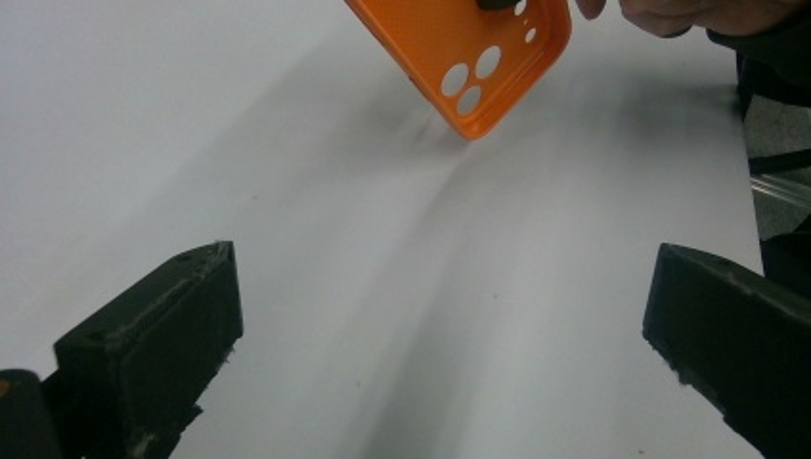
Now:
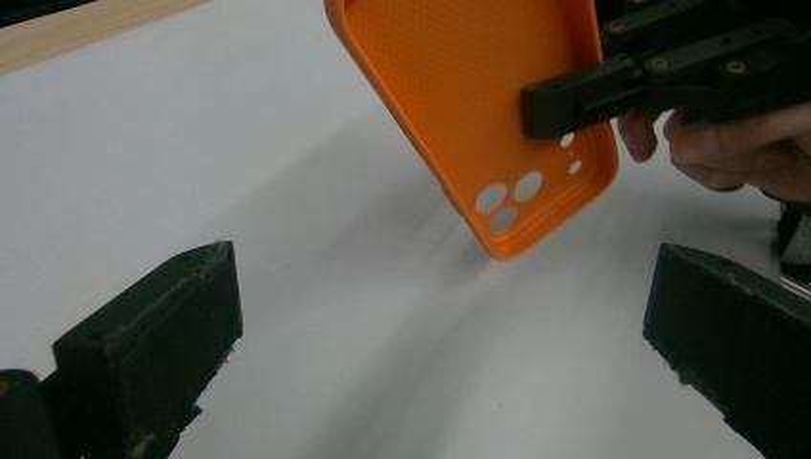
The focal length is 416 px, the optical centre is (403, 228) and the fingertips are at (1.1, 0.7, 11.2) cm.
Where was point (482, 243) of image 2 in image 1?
[453, 126]
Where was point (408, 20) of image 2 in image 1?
out of view
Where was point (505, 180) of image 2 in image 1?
[466, 59]
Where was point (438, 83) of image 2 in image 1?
out of view
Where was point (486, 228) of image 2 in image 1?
[454, 111]
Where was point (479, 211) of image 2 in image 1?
[445, 94]
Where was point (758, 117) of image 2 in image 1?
out of view
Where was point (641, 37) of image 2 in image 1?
out of view
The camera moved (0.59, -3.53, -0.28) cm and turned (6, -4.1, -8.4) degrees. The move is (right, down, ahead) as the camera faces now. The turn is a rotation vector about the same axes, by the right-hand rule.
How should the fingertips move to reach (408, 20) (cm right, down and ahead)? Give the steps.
Match in image 1: out of view, so can't triangulate
Depth by eye ≈ 12.2 cm
Right of the camera = (x - centre x) * depth / focal length = (408 - 403) * 12.2 / 416 = 0.1 cm
Down from the camera = (y - centre y) * depth / focal length = (20 - 228) * 12.2 / 416 = -6.1 cm
From the fingertips = (right, down, depth) - fingertips = (0.1, -6.1, 12.2) - (1.1, 0.7, 11.2) = (-1.0, -6.8, 1.0) cm
Would closing now pinch that exact spot? no
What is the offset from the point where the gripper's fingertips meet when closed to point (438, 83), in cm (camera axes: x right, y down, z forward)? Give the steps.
Match in image 1: out of view, so can't triangulate
Depth by eye ≈ 13.7 cm
Right of the camera = (x - centre x) * depth / focal length = (438 - 403) * 13.7 / 416 = 1.2 cm
Down from the camera = (y - centre y) * depth / focal length = (83 - 228) * 13.7 / 416 = -4.8 cm
From the fingertips = (right, down, depth) - fingertips = (1.2, -4.8, 13.7) - (1.1, 0.7, 11.2) = (0.1, -5.5, 2.5) cm
Would closing now pinch that exact spot? no
